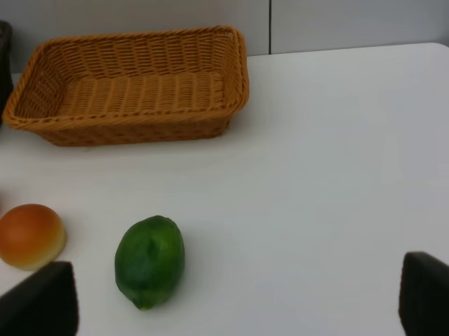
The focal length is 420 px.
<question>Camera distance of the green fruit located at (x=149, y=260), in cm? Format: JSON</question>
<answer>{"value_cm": 37.3}</answer>
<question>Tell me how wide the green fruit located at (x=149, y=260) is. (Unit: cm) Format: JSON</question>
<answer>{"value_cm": 6.4}</answer>
